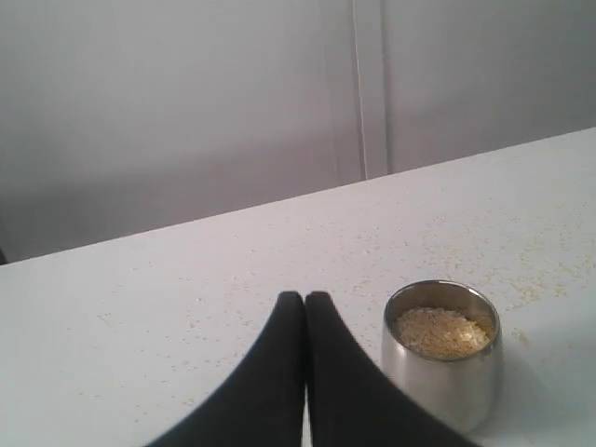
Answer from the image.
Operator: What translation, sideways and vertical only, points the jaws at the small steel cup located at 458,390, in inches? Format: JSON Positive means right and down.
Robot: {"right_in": 3.5, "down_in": 4.6}
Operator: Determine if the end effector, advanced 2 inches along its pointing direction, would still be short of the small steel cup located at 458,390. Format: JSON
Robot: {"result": true}
